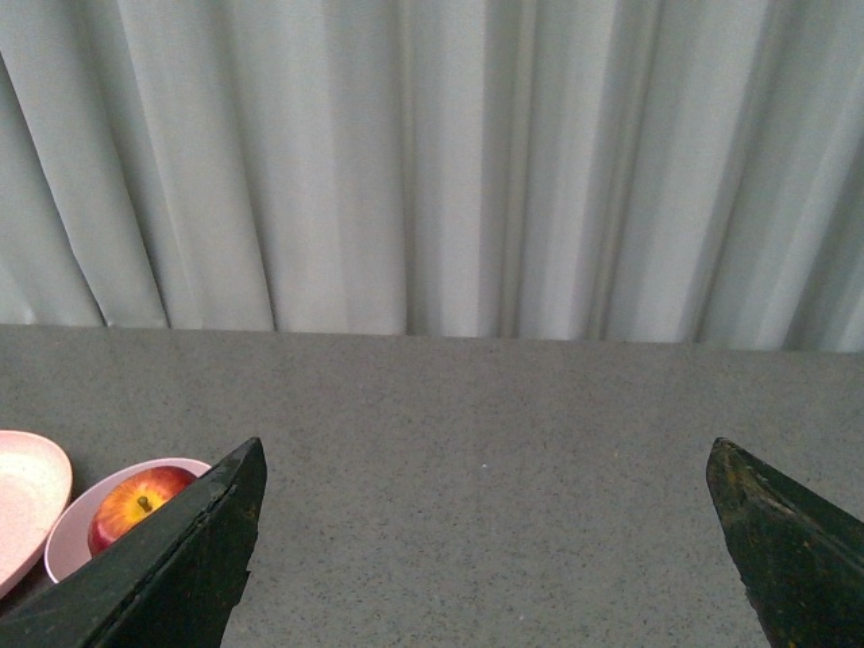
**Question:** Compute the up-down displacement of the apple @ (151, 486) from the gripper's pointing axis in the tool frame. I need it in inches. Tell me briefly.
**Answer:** Looks like 8.1 inches down.

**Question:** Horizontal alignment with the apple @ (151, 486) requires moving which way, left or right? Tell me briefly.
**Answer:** Pretty sure it's left.

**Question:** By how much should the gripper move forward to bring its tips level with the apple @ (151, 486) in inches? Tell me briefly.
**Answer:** Around 7.4 inches to go.

